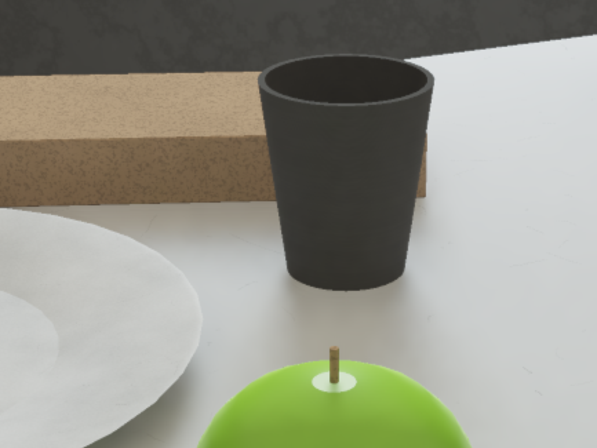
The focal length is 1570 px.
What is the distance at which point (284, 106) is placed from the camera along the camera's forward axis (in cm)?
63.2

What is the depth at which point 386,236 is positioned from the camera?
656 mm

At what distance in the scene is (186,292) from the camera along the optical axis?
2.055ft

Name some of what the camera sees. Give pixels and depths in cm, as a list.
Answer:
- cup (345, 164): 63.3 cm
- box (99, 141): 74.5 cm

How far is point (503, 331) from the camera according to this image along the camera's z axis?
62.6 cm

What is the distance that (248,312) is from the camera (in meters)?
0.645

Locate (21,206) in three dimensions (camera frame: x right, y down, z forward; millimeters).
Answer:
(-132, -9, 756)

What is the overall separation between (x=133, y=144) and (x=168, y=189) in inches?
1.11

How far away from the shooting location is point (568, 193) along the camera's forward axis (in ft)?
2.513

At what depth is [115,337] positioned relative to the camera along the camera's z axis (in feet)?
1.974

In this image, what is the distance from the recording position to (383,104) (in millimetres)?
623

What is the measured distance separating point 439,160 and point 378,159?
0.596 ft

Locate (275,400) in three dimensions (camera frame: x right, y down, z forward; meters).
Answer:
(-0.006, 0.047, 0.420)
